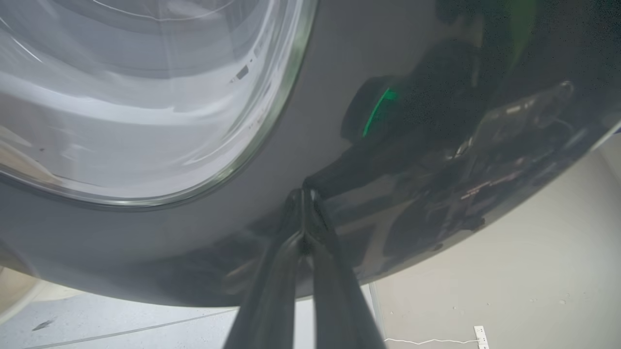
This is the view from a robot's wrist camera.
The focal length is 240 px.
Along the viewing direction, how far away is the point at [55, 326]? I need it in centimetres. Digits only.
42.8

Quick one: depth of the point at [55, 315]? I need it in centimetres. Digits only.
43.5

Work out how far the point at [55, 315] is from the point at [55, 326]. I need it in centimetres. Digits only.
2.0

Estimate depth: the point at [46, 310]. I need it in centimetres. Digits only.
42.4

